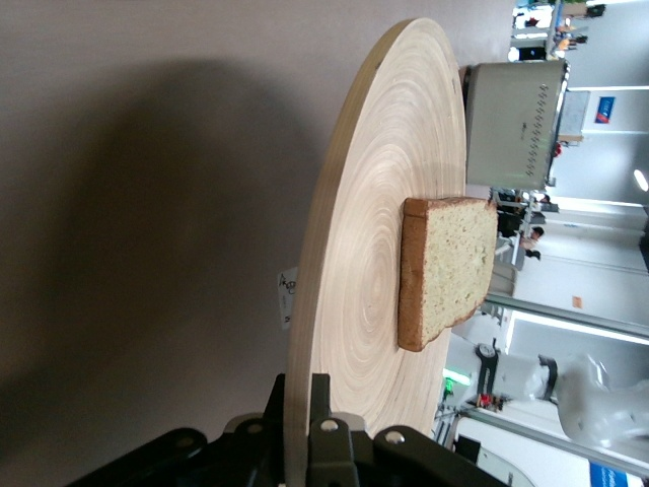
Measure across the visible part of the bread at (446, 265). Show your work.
Physical span ≈ 9.2 cm
Edges: (443, 330), (451, 198)
Span in the image = sqrt((451 - 443)^2 + (330 - 198)^2) = 132 px
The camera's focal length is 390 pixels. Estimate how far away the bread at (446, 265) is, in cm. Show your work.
Distance from the camera = focal length * physical span / span in the image = 390 * 9.2 / 132 = 27.2 cm
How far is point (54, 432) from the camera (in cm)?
17.2
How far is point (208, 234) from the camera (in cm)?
23.5
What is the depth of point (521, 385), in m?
0.929
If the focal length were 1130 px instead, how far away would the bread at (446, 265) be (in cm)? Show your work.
Distance from the camera = focal length * physical span / span in the image = 1130 * 9.2 / 132 = 78.8 cm
